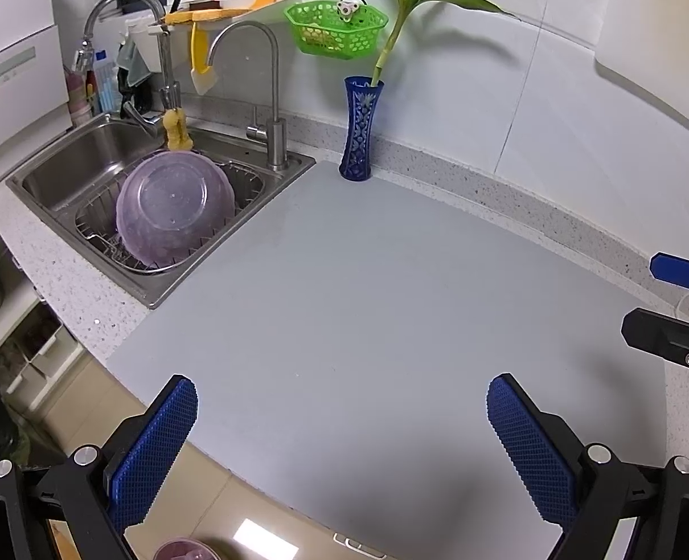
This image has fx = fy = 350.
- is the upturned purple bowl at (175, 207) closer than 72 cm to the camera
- Yes.
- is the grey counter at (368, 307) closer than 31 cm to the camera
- No.
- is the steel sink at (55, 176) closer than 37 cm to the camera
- No.
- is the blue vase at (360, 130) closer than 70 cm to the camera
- Yes.
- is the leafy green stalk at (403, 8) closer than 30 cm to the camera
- No.
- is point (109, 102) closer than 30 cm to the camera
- No.
